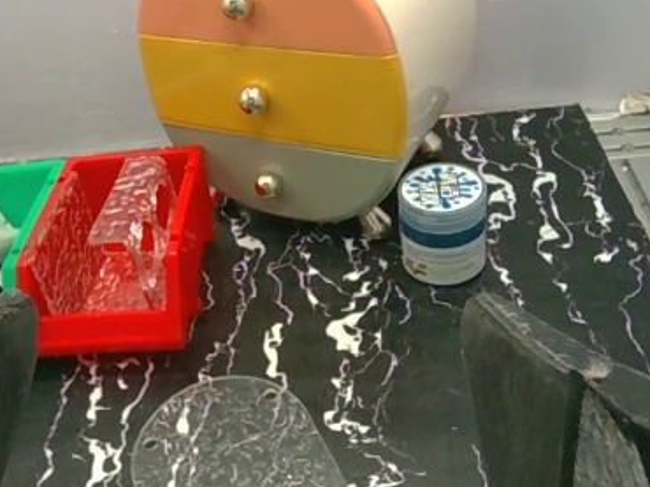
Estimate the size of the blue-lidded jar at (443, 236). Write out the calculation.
Real size ≈ 8.9 cm
Endpoints: (443, 164), (443, 283)
Size in pixels = 283 - 164 = 119 px
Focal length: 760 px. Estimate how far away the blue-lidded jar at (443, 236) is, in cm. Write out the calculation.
Distance = focal length × real size / size in pixels = 760 × 8.9 / 119 = 56.8 cm
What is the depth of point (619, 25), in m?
0.714
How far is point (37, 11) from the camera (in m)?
0.746
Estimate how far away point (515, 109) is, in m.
0.764
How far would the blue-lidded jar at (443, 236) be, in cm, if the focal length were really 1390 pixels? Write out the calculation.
Distance = focal length × real size / size in pixels = 1390 × 8.9 / 119 = 104.0 cm
